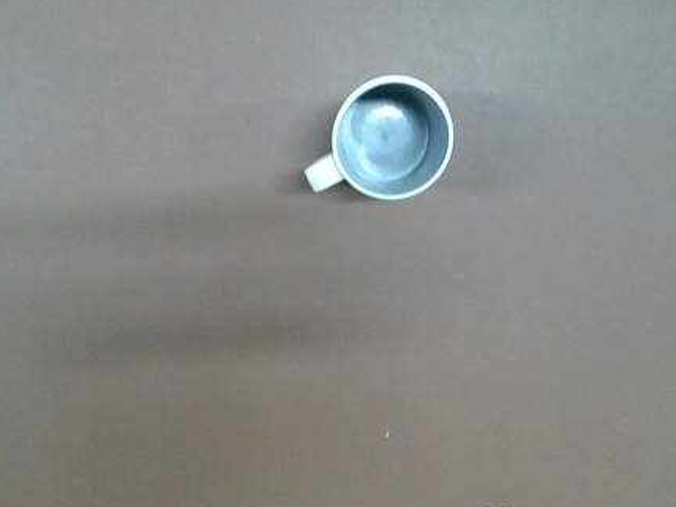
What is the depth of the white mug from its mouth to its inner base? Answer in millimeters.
79
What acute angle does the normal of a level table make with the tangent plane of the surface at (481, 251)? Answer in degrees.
90
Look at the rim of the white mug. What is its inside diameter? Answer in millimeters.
80
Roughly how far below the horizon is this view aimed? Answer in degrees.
78
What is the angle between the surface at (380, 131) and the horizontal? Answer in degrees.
1
